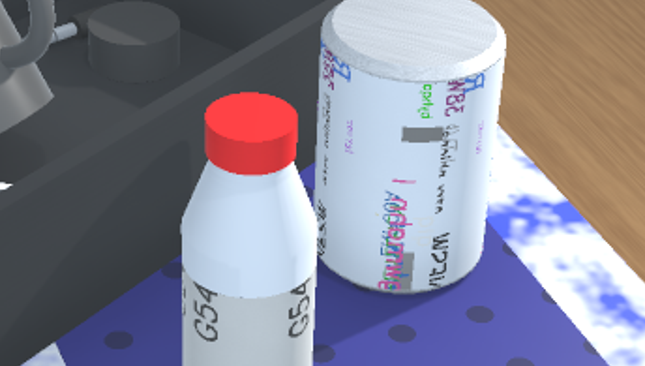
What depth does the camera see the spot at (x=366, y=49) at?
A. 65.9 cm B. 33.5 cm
A
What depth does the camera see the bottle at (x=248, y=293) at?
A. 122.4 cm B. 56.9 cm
B
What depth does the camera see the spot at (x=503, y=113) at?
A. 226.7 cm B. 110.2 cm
A
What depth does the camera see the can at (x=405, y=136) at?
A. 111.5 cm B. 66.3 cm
B
